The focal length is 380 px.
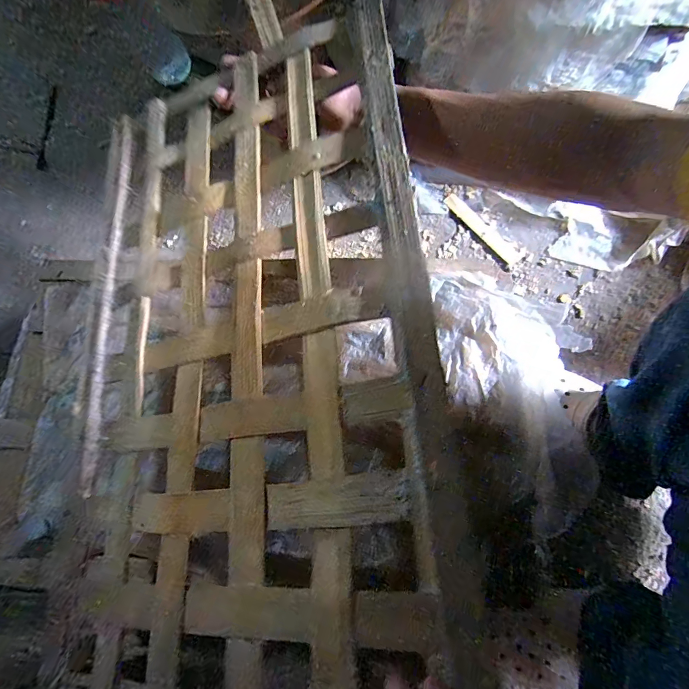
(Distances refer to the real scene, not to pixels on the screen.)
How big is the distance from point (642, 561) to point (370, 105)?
2.059 feet

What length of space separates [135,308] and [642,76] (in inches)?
26.28

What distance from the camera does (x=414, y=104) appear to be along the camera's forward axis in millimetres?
353

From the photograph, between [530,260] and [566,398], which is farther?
[530,260]

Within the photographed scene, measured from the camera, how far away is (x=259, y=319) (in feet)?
0.971

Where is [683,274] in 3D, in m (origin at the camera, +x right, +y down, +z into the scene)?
(0.524, -0.107, 0.570)

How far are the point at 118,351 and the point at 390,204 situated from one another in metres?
0.277

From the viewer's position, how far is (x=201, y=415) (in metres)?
0.296

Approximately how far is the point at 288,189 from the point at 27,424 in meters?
0.381

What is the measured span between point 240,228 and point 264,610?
0.287m

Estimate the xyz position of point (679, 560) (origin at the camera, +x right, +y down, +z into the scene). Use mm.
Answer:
(376, 243, 407)

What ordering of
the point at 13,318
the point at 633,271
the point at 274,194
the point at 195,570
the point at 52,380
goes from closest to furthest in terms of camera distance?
the point at 195,570 → the point at 274,194 → the point at 52,380 → the point at 633,271 → the point at 13,318

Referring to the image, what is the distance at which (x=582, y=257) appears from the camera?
59.2 cm

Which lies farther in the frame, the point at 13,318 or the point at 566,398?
the point at 13,318

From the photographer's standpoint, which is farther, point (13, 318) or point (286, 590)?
point (13, 318)

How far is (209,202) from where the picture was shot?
1.172 feet

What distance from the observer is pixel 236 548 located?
0.826 ft

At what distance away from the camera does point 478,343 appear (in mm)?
401

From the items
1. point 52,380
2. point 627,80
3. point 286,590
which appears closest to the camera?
point 286,590

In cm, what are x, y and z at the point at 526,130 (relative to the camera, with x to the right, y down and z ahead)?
(15.3, -17.8, 31.5)

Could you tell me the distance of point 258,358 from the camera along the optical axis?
28.7 centimetres

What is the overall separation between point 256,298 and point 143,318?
0.127 meters

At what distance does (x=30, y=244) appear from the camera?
2.336 feet
